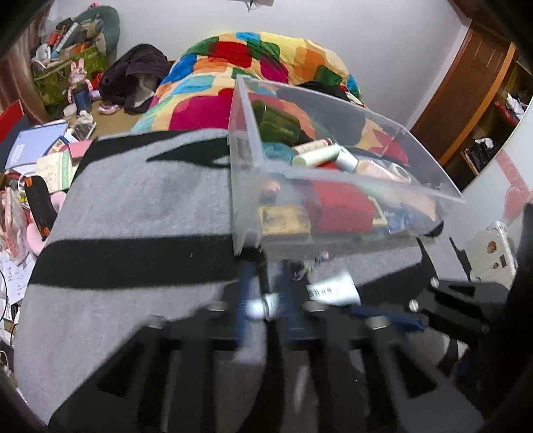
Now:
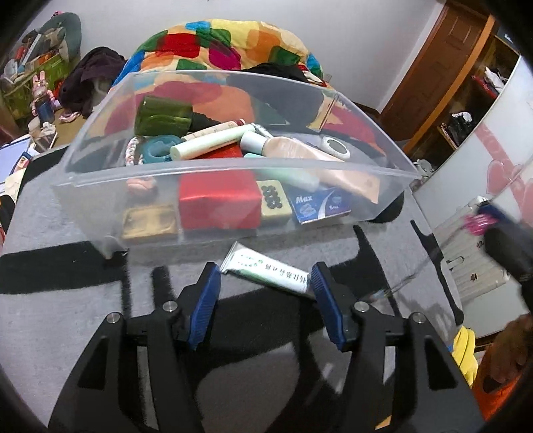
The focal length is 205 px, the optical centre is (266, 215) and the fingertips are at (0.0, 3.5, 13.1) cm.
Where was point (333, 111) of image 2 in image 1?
[395, 140]
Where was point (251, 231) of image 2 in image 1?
[359, 236]
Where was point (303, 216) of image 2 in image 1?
[391, 227]
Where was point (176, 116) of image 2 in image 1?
[281, 127]
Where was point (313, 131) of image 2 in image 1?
[376, 155]
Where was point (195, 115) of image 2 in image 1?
[298, 129]
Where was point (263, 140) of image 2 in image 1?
[354, 161]
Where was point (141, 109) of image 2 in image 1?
[260, 114]
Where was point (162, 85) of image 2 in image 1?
[263, 95]
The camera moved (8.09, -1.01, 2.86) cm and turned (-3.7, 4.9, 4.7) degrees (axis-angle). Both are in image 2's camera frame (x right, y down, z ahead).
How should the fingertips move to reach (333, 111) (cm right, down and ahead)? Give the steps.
Same point in image 1: (395, 140)
Lens distortion: too large to triangulate
Estimated depth ≈ 23.9 cm
Right of the camera ≈ 8.9 cm
Down from the camera ≈ -13.9 cm
From the fingertips = (right, down, depth) − fingertips = (8.9, -13.9, 23.9) − (0.0, 3.5, 13.1) = (8.9, -17.4, 10.8) cm
Between the fingers? no
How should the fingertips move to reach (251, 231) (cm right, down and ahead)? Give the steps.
Same point in image 1: (359, 236)
Lens distortion: too large to triangulate
Estimated depth ≈ 14.1 cm
Right of the camera = (x − centre x) × depth / focal length = (251 − 266) × 14.1 / 205 = -1.0 cm
Down from the camera = (y − centre y) × depth / focal length = (231 − 215) × 14.1 / 205 = 1.1 cm
From the fingertips = (right, down, depth) − fingertips = (-1.0, 1.1, 14.1) − (0.0, 3.5, 13.1) = (-1.0, -2.4, 1.0) cm
Between the fingers? no
